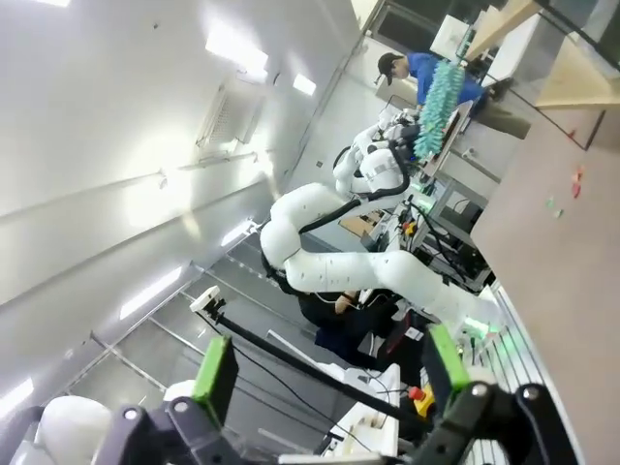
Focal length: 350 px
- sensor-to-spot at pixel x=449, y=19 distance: 429 cm
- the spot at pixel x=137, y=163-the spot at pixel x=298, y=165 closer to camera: the spot at pixel x=137, y=163
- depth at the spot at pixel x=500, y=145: 323 cm
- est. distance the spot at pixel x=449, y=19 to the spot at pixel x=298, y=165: 372 cm
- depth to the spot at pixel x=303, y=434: 283 cm
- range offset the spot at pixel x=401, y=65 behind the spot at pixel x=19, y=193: 115 cm
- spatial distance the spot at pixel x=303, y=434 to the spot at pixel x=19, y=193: 288 cm
